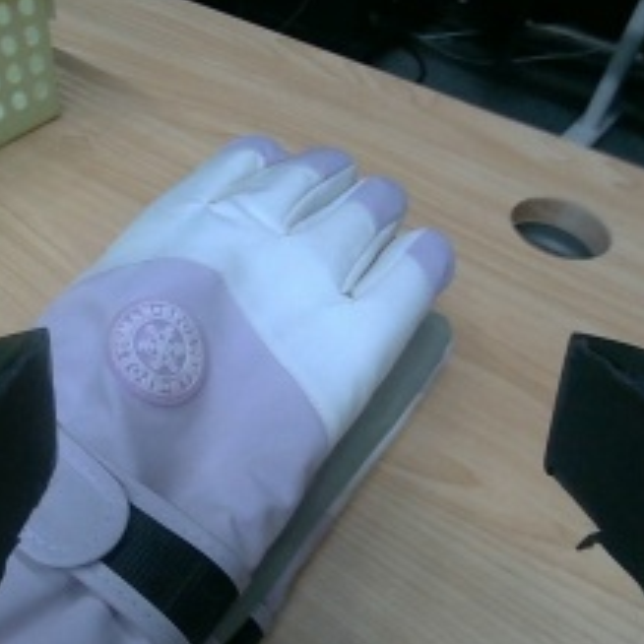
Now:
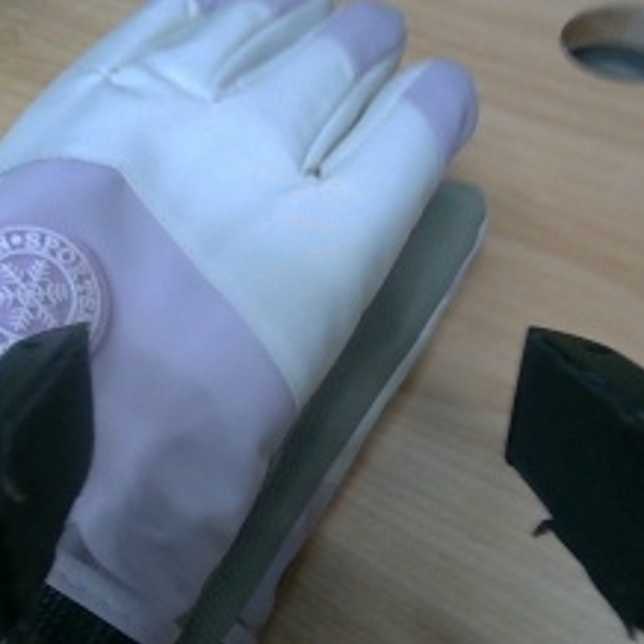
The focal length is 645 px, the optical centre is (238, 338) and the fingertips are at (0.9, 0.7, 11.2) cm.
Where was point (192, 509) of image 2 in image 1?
[261, 501]
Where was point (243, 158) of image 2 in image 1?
[302, 277]
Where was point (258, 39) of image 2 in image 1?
[311, 195]
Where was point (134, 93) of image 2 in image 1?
[230, 222]
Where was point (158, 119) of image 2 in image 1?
[247, 242]
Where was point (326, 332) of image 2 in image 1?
[352, 399]
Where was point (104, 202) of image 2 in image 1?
[209, 293]
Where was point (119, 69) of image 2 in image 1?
[216, 202]
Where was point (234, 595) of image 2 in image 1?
[267, 578]
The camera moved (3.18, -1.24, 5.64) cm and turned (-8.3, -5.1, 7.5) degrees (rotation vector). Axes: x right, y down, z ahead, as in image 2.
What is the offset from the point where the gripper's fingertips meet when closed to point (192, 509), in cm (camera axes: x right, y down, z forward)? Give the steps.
Match in image 1: (261, 501)
Lens distortion: small
Corrected for the turn = (261, 501) rotated by (8.3, 5.1, -7.5) degrees = (332, 398)
Shift in x = 332 - 192 = 140 px
Pixels from centre = 332 - 238 = 94 px
Depth = (focal length * move right - pixels from centre * move ahead) / shift = (645 * 3.18 - 94 * 5.64) / 140 = (2051.1 - 530.16) / 140 = 1520.94 / 140 = 10.9 cm
Right of the camera = (x - centre x) * depth / focal length = (192 - 238) * 10.9 / 645 = -0.8 cm
Down from the camera = (y - centre y) * depth / focal length = (509 - 338) * 10.9 / 645 = 2.9 cm
Offset = (right, down, depth) - fingertips = (-0.8, 2.9, 10.9) - (0.9, 0.7, 11.2) = (-1.7, 2.2, -0.3) cm
If I closed now, would that point be between the fingertips? no
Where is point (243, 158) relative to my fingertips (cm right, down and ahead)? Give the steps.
Match in image 1: (302, 277)
Lens distortion: small
Corrected for the turn = (302, 277) rotated by (8.3, 5.1, -7.5) degrees = (348, 167)
Shift in x = 348 - 243 = 105 px
Pixels from centre = 348 - 238 = 110 px
Depth = (focal length * move right - pixels from centre * move ahead) / shift = (645 * 3.18 - 110 * 5.64) / 105 = (2051.1 - 620.4) / 105 = 1430.7 / 105 = 13.6 cm
Right of the camera = (x - centre x) * depth / focal length = (243 - 238) * 13.6 / 645 = 0.1 cm
Down from the camera = (y - centre y) * depth / focal length = (158 - 338) * 13.6 / 645 = -3.8 cm
Offset = (right, down, depth) - fingertips = (0.1, -3.8, 13.6) - (0.9, 0.7, 11.2) = (-0.8, -4.5, 2.4) cm
If I closed now, would that point be between the fingertips? no
